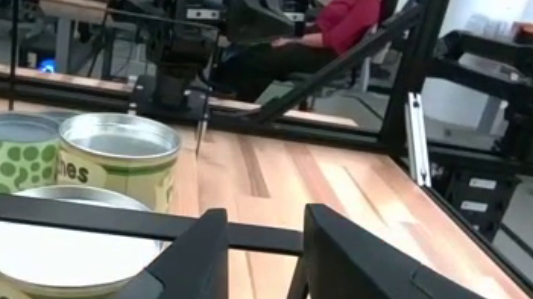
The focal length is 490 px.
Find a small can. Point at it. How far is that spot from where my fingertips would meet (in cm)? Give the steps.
Where the fingertips would meet: pixel (264, 227), depth ~ 11.0 cm
Small can: pixel (117, 146), depth ~ 27.9 cm
Ahead = object depth - fingertip depth = 27.9 - 11.0 = 16.9 cm
Right of the fingertips ~ -6.7 cm
Down from the fingertips ~ -1.6 cm
Distance = sqrt(ahead**2 + right**2 + down**2) = sqrt(16.9**2 + (-6.7)**2 + (-1.6)**2) = 18.2 cm
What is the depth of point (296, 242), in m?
0.13
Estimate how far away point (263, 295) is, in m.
0.40
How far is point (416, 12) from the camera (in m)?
0.77
